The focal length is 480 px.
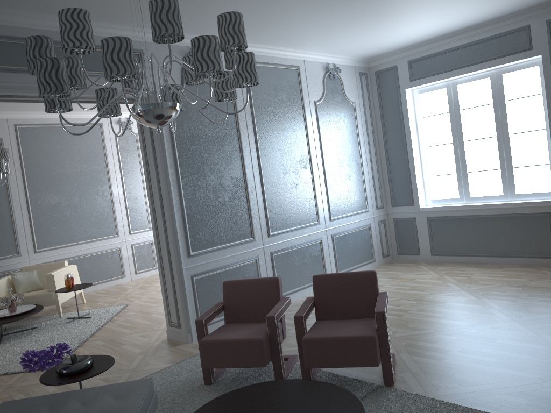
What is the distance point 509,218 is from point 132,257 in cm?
559

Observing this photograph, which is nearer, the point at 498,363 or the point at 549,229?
the point at 498,363

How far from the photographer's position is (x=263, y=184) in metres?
4.95

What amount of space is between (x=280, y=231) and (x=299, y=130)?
1.20 meters

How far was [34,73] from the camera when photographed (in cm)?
204

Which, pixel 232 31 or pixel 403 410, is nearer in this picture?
pixel 232 31

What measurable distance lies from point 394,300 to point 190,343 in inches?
78.7

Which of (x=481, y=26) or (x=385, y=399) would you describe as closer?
(x=385, y=399)

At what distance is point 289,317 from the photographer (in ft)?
15.0

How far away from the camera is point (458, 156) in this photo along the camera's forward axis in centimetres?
593

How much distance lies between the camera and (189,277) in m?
4.27

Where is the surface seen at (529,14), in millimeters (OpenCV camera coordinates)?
(2672, -1938, 5025)

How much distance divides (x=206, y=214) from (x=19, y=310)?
2715 mm

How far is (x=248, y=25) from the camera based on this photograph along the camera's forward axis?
4.31 meters

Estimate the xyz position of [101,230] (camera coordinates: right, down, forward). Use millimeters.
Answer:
(-2727, 514, 7474)

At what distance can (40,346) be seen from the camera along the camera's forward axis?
4720 mm

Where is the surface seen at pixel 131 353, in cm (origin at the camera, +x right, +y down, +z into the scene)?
(-126, 135, 417)

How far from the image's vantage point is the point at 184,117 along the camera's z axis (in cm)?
434

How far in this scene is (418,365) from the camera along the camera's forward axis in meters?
3.14

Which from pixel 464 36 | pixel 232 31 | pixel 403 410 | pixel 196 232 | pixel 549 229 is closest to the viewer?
pixel 232 31

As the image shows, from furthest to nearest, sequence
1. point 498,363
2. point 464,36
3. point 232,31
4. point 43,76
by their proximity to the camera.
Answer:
point 464,36 → point 498,363 → point 232,31 → point 43,76

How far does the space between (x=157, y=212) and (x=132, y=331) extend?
4.55 feet

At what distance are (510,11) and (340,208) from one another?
2.80 metres
